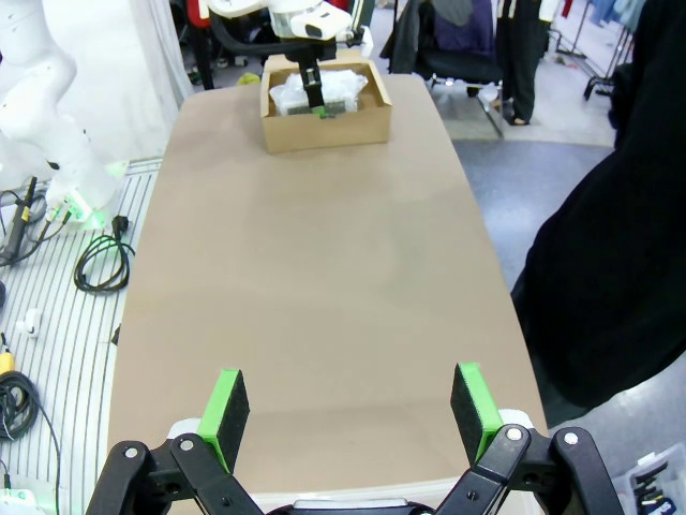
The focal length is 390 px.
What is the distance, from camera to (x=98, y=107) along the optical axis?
161.2 cm

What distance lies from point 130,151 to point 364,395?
2.029m

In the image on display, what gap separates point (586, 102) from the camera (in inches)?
100.15

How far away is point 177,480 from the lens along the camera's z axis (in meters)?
0.092

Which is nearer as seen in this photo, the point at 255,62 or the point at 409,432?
the point at 409,432

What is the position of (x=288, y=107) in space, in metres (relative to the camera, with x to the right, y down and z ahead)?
(-0.101, -0.293, 0.686)

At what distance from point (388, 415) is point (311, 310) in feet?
0.597

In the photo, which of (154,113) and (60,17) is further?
(154,113)

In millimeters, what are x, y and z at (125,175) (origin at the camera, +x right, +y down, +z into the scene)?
(-584, -241, 923)

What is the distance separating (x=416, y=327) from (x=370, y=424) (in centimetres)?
14.9

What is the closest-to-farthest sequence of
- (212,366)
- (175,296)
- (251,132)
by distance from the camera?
(212,366) → (175,296) → (251,132)

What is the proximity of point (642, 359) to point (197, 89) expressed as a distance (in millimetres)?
2906

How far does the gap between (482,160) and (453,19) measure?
89.1 centimetres

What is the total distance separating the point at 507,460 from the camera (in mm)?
89

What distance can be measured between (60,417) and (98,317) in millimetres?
225

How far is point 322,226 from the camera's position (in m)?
0.634

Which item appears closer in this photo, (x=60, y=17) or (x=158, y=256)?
(x=158, y=256)

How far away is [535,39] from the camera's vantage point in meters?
1.782

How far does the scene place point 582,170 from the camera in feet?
6.839

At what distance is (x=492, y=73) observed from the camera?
6.353ft

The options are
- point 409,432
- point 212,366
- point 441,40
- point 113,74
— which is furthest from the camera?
point 441,40

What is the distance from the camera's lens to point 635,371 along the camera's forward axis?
467 millimetres

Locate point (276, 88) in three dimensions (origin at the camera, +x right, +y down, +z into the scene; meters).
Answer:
(-0.131, -0.346, 0.707)
